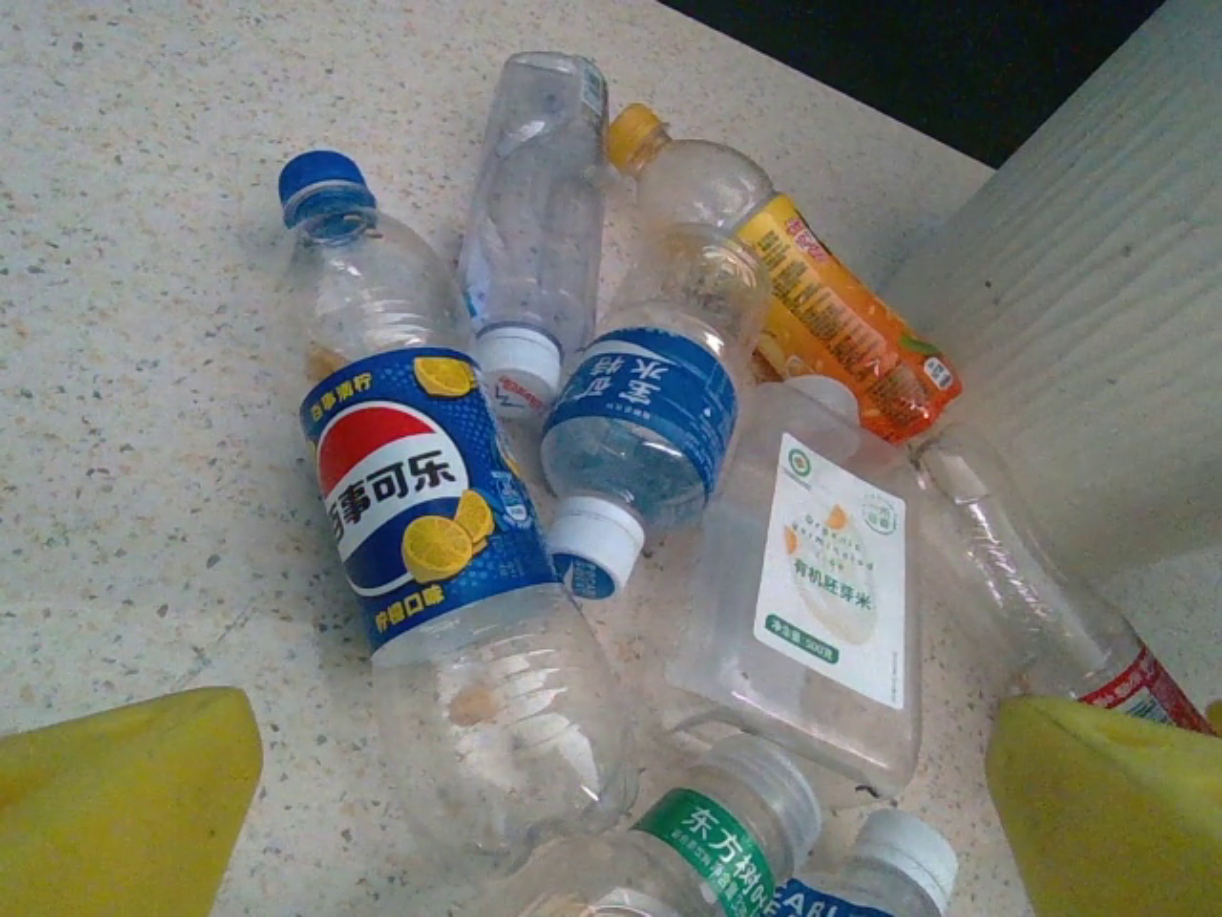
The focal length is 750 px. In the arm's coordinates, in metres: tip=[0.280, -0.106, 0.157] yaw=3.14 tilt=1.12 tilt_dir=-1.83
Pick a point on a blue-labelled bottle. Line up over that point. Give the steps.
Blue-labelled bottle: pixel (506, 749)
Where the gripper would land: (371, 841)
Gap right in the picture ≈ 0.021 m
Gap up in the picture ≈ 0.018 m
Picture right, in the arm's axes = (cos(yaw), sin(yaw)) = (cos(3.14), sin(3.14)) = (-1.000, 0.002)
Picture up, in the arm's axes = (-sin(yaw), cos(yaw)) = (-0.002, -1.000)
Move = gap right * picture right + gap up * picture up = 0.021 * (-1.000, 0.002) + 0.018 * (-0.002, -1.000) = (-0.021, -0.018) m
Target = tip + move = (0.280, -0.106) + (-0.021, -0.018) = (0.259, -0.124) m
Distance to move = sqrt((-0.021)^2 + (-0.018)^2) = 0.028 m
Lined up before the move (within 0.02 m)? 0.028 >= 0.02, so no
